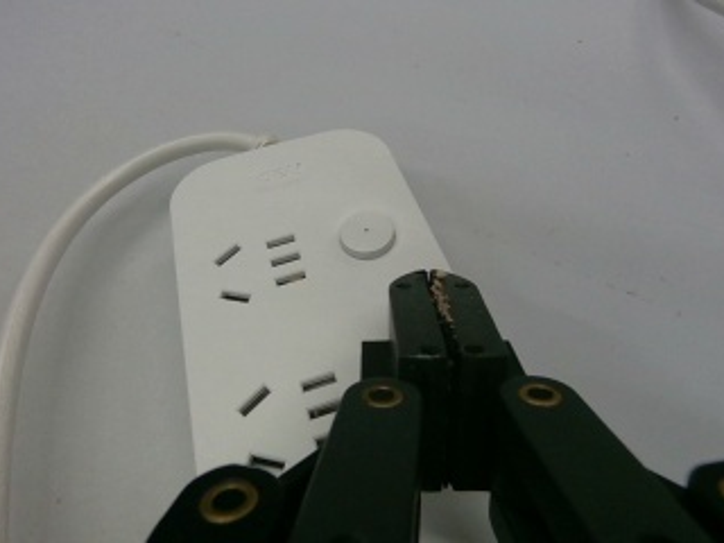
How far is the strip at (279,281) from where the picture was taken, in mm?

126

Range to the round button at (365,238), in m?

0.128

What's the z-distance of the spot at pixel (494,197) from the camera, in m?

0.177

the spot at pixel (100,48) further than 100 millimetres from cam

Yes

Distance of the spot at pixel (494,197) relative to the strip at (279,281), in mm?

91

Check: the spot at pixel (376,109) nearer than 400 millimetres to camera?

Yes

